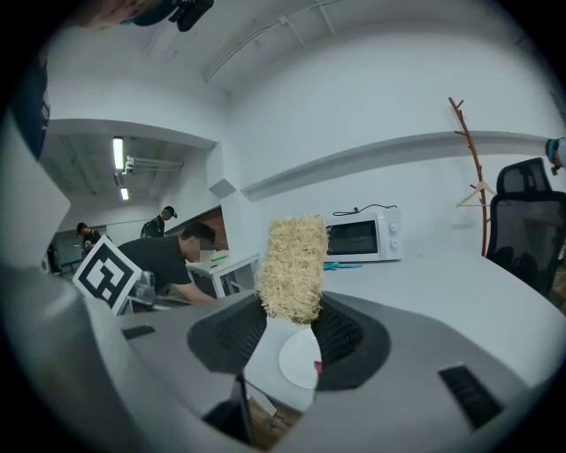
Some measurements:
the spot at (302, 163) vs the spot at (409, 257) closest: the spot at (409, 257)
the spot at (290, 250) camera range: 4 inches
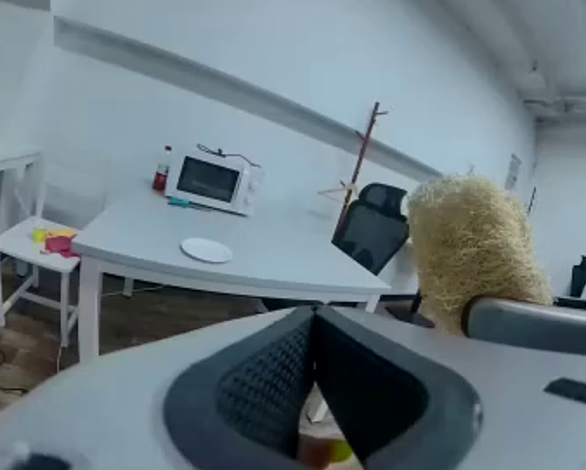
the spot at (543, 288) vs the spot at (136, 156) closest: the spot at (543, 288)
the spot at (286, 37) camera range: 53 inches
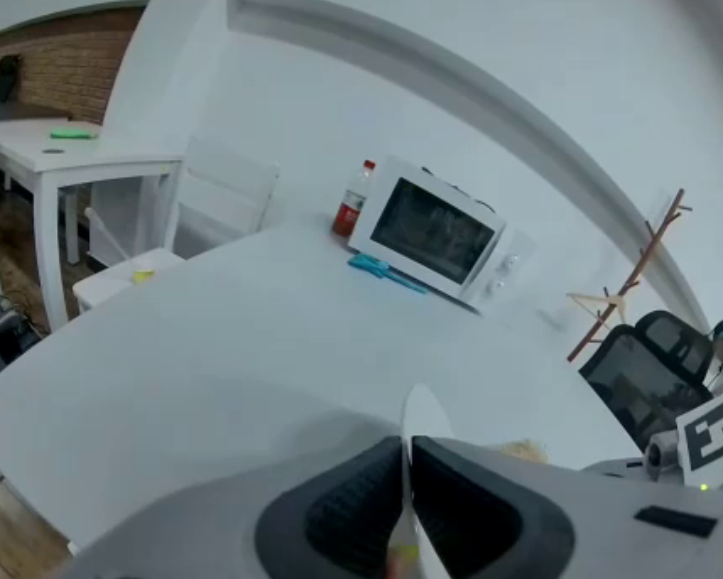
the spot at (245, 220) vs the spot at (240, 326) closest: the spot at (240, 326)
the spot at (411, 353) camera range: 14 inches
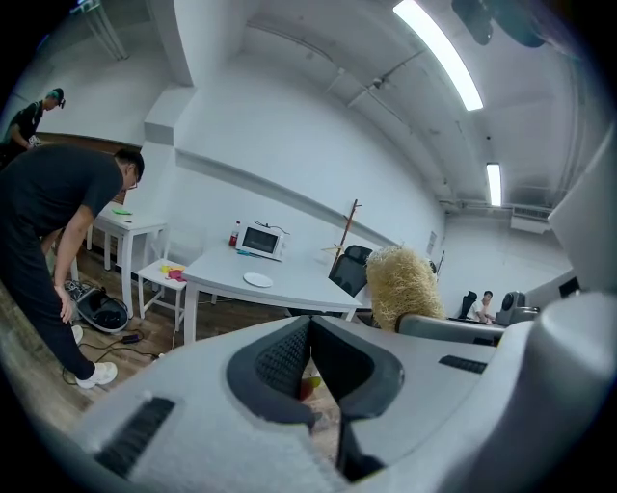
the spot at (272, 243) vs the spot at (189, 329) closest: the spot at (189, 329)
the spot at (363, 153) camera range: 71 inches
